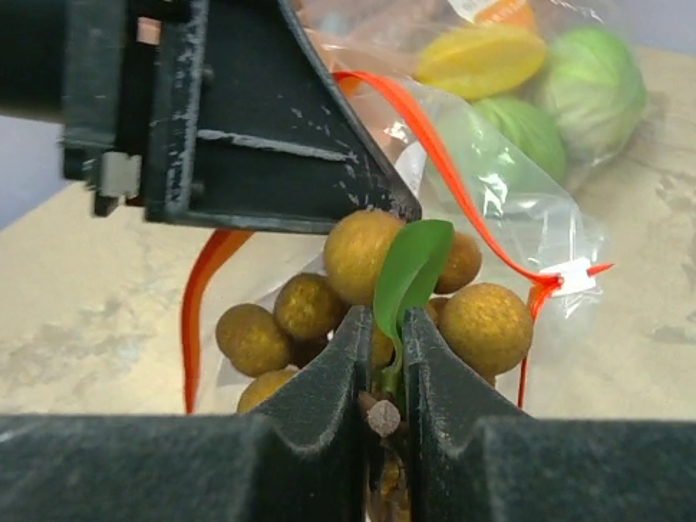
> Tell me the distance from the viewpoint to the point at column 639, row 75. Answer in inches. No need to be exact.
16
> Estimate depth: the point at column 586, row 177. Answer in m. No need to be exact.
0.44
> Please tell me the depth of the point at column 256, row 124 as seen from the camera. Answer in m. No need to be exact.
0.16
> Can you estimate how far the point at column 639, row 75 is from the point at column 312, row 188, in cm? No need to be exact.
37
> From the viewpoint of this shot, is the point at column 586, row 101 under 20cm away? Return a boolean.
false
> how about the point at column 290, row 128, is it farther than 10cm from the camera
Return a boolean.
true
